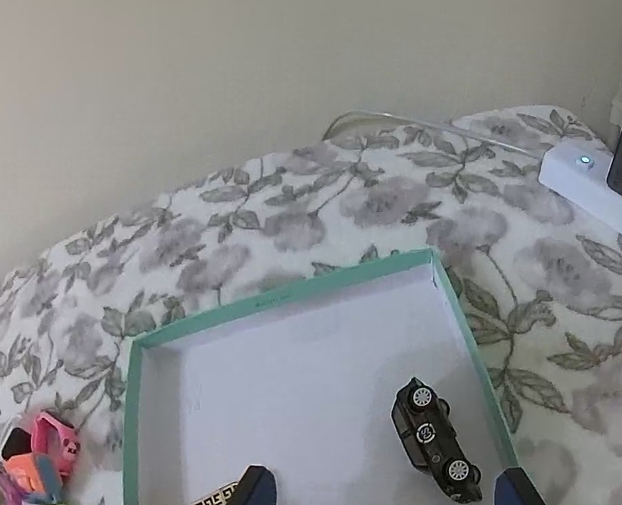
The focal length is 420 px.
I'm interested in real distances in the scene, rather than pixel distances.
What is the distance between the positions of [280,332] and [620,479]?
247 millimetres

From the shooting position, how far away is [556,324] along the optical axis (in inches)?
9.53

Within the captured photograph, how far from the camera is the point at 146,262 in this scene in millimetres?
407

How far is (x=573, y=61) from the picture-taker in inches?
16.21

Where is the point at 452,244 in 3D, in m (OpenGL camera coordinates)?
(0.108, 0.009, -0.312)

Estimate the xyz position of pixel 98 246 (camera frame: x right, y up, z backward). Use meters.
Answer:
(-0.259, 0.023, -0.464)

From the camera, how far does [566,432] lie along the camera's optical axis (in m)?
0.192

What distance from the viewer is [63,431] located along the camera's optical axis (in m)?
0.278

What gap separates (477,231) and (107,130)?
0.435 metres

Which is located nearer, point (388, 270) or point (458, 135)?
point (388, 270)

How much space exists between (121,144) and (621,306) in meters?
0.543

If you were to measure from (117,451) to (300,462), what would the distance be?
0.509ft

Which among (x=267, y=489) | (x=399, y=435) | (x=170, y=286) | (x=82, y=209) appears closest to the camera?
(x=267, y=489)

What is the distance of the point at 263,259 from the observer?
13.92 inches

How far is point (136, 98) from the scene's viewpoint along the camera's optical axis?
0.440m

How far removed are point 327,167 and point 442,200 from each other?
127 millimetres

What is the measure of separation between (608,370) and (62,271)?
1.867 ft

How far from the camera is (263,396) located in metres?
0.264

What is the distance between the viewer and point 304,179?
0.415 metres

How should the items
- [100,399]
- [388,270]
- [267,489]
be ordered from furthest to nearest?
[100,399] > [388,270] > [267,489]

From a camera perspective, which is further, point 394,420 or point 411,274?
point 411,274

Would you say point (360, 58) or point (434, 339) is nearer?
point (434, 339)

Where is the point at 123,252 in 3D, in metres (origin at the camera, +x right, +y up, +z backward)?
(-0.210, 0.011, -0.435)
